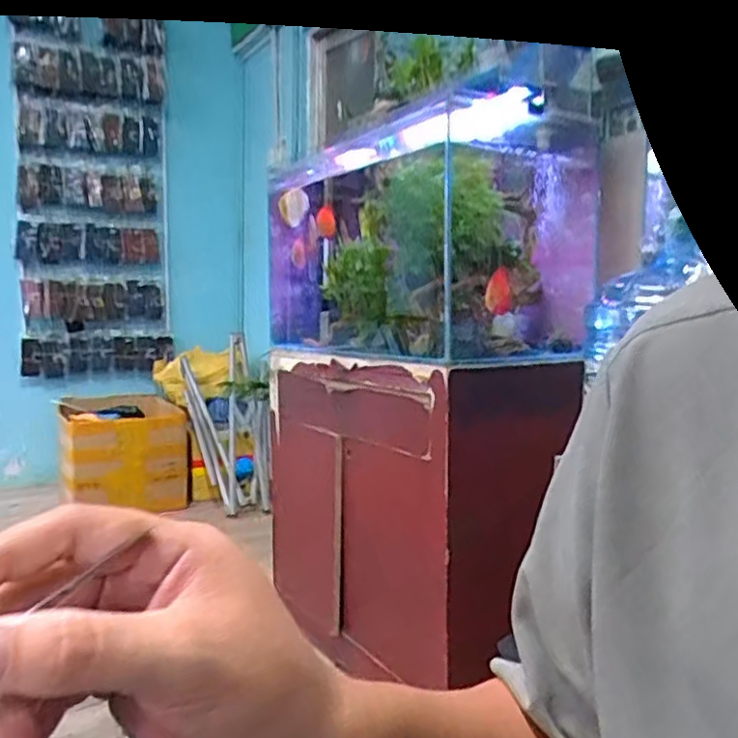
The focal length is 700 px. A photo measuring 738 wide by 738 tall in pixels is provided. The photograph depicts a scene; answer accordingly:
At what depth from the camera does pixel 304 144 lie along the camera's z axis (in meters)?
2.69

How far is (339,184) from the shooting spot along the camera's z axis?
5.231 ft

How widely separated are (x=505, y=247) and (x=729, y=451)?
1151 millimetres

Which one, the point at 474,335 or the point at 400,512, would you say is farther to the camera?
the point at 400,512

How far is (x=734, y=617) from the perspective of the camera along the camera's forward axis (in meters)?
0.25

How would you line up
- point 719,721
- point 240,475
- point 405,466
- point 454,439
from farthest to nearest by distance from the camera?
point 240,475, point 405,466, point 454,439, point 719,721

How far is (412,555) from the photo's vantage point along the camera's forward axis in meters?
1.56

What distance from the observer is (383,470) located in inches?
60.52

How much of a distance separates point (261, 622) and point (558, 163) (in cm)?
131.4

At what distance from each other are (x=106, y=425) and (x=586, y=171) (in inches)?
82.37

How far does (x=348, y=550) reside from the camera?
1.58m

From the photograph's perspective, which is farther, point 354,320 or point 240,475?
point 240,475

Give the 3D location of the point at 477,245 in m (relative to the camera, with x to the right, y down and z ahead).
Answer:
(0.204, -0.232, 1.320)

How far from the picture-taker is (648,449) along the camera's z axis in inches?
11.33

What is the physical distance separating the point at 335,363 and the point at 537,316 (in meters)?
0.46

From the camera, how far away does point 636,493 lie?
0.946 feet

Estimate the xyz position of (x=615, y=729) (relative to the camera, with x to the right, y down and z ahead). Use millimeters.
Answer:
(102, 149, 289)

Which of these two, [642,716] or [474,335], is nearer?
[642,716]

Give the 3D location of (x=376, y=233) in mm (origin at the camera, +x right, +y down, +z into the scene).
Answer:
(15, -283, 1462)

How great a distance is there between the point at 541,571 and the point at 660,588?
0.280 feet

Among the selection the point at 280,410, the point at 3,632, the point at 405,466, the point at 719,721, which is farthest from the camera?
the point at 280,410

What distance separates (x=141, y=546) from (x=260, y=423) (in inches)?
103.16

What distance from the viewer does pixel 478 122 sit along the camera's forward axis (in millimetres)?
1258
